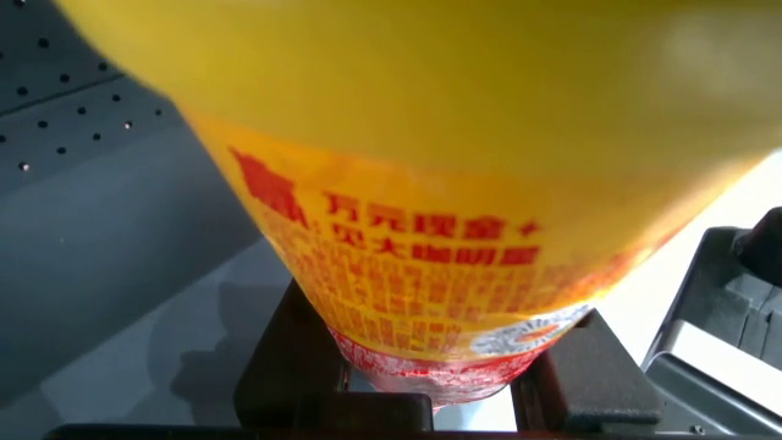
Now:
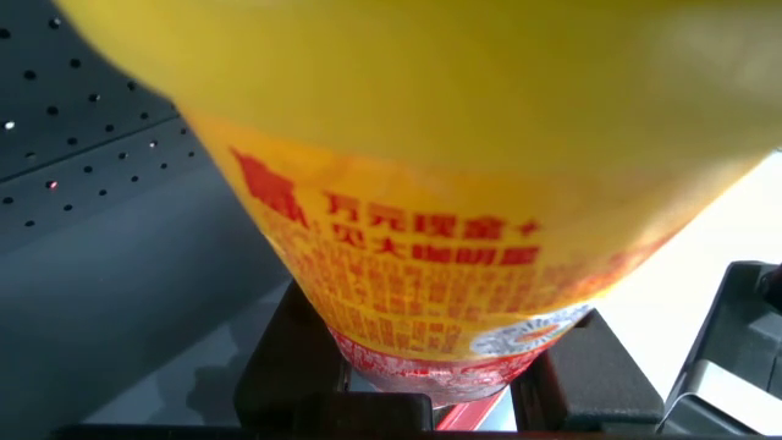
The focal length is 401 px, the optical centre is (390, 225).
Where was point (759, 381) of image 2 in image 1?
[731, 339]
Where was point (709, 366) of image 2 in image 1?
[684, 325]
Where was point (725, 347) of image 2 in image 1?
[699, 308]
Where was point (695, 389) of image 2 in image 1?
[670, 347]
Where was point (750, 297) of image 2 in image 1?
[725, 260]
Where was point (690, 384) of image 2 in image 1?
[666, 343]
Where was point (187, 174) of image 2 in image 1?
[155, 134]
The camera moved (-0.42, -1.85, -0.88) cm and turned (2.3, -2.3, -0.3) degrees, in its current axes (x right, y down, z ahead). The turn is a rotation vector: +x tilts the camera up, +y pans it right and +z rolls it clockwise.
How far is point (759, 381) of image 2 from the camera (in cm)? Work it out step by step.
Match in image 1: (731, 339)
Lens distortion: small
With the camera's turn undone = (731, 339) rotated by (-2.3, 2.3, 0.3) degrees = (764, 363)
Disparity in y = 363 - 381 = -18 px
Pixels from centre = 363 - 225 = 138 px
Depth = (focal length × move down - pixels from centre × move ahead) / disparity = (401 × (-1.85) - 138 × (-0.88)) / (-18) = (-741.85 - (-121.44)) / (-18) = -620.41 / (-18) = 34.5 cm
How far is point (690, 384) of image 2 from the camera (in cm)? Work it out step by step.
Match in image 1: (666, 343)
Lens distortion: small
With the camera's turn undone = (666, 343) rotated by (-2.3, 2.3, 0.3) degrees = (694, 366)
Disparity in y = 366 - 384 = -18 px
Pixels from centre = 366 - 225 = 141 px
Depth = (focal length × move down - pixels from centre × move ahead) / disparity = (401 × (-1.85) - 141 × (-0.88)) / (-18) = (-741.85 - (-124.08)) / (-18) = -617.77 / (-18) = 34.3 cm
